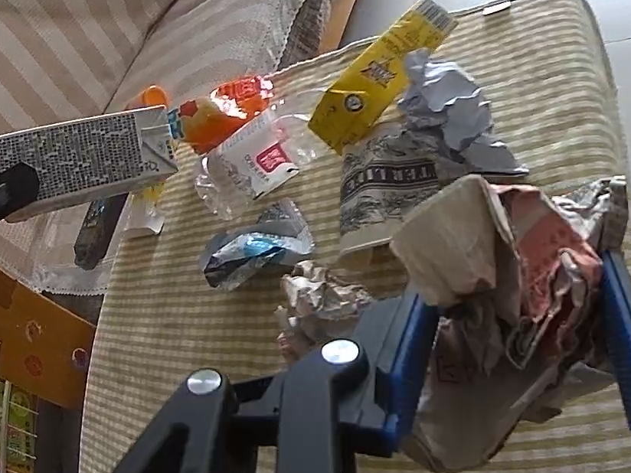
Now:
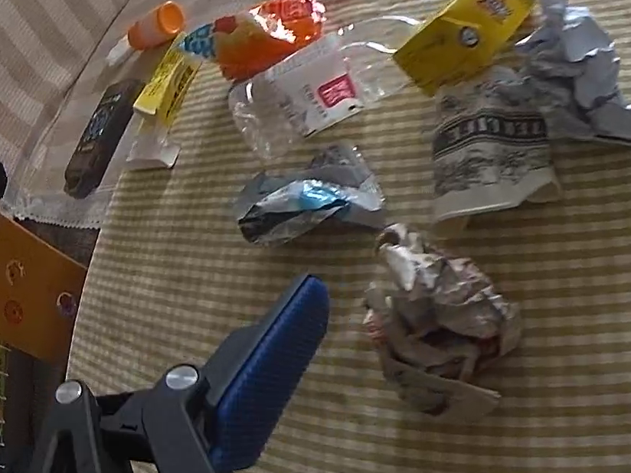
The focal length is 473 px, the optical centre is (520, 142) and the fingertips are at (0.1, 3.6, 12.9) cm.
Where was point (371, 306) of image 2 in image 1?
[281, 327]
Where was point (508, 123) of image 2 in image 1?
[396, 171]
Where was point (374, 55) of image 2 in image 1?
[303, 124]
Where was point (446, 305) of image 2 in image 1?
[328, 319]
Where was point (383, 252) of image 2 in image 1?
[283, 281]
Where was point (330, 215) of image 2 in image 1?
[268, 260]
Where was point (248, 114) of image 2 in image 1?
[209, 184]
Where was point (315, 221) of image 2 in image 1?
[258, 266]
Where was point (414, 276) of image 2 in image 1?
[298, 297]
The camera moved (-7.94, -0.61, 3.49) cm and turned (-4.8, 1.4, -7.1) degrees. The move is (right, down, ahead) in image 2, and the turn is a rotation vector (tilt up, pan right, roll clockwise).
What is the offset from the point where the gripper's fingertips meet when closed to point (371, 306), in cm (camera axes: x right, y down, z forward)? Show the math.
Match in image 1: (281, 327)
Lens distortion: too large to triangulate
Depth ≈ 18.0 cm
Right of the camera ≈ -6.2 cm
Down from the camera ≈ 6.8 cm
From the fingertips = (right, down, depth) − fingertips = (-6.2, 6.8, 18.0) − (0.1, 3.6, 12.9) = (-6.3, 3.2, 5.1) cm
Between the fingers? no
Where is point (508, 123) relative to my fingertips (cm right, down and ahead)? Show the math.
Match in image 1: (396, 171)
Lens distortion: small
Corrected for the turn = (396, 171) rotated by (4.8, -1.4, 7.1) degrees = (383, 115)
Parallax in x = 383 − 508 = -125 px
Pixels from centre = 383 − 520 = -137 px
Depth = (focal length × move right − pixels from centre × move ahead) ÷ parallax = (473 × (-7.94) − (-137) × 3.49) ÷ (-125) = (-3755.62 − (-478.13)) ÷ (-125) = -3277.49 ÷ (-125) = 26.2 cm
Right of the camera = (x − centre x) × depth ÷ focal length = (508 − 520) × 26.2 ÷ 473 = -0.7 cm
Down from the camera = (y − centre y) × depth ÷ focal length = (123 − 142) × 26.2 ÷ 473 = -1.1 cm
From the fingertips = (right, down, depth) − fingertips = (-0.7, -1.1, 26.2) − (0.1, 3.6, 12.9) = (-0.8, -4.7, 13.3) cm
Between the fingers? no
